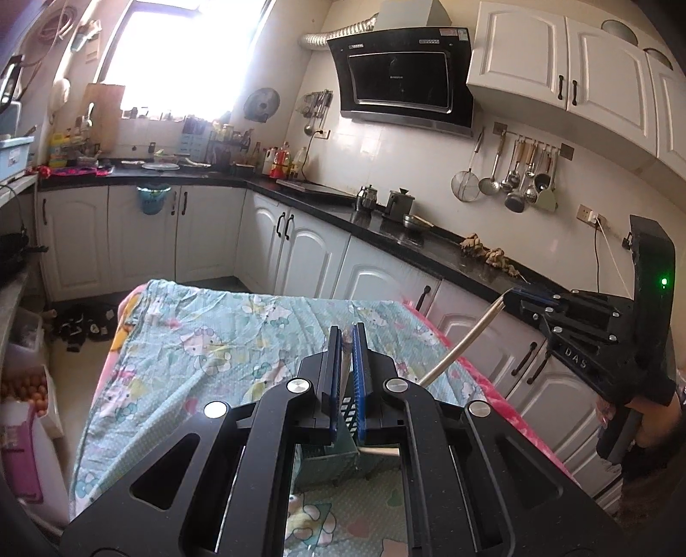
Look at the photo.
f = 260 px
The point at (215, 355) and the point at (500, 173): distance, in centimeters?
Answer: 134.9
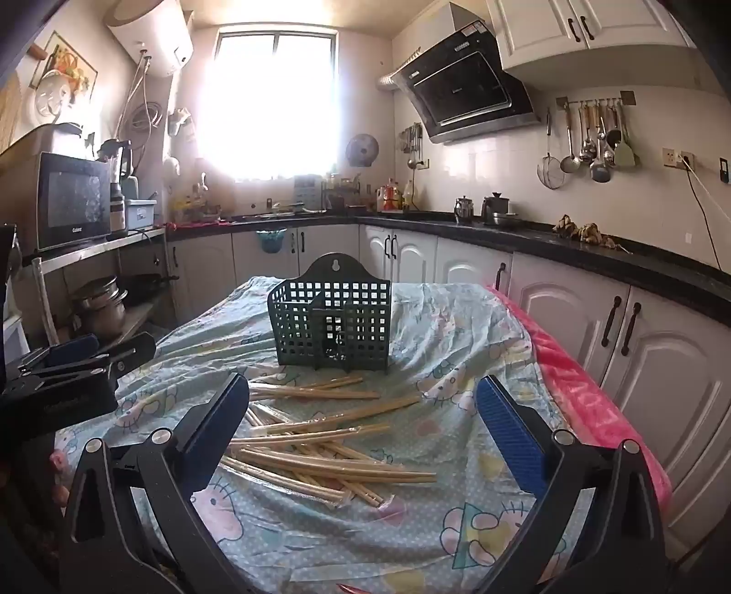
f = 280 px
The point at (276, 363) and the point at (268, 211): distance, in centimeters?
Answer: 191.7
